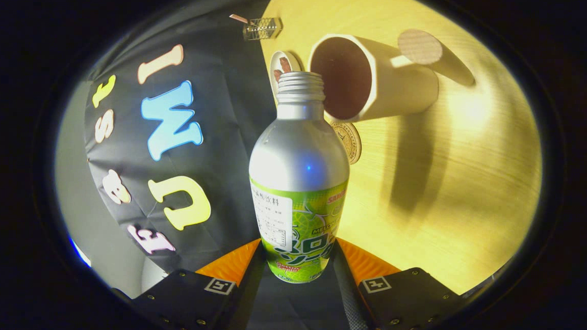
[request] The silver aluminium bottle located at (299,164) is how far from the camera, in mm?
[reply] 78
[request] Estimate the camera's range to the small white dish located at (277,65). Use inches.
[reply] 16
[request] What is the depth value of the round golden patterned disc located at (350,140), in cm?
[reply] 28
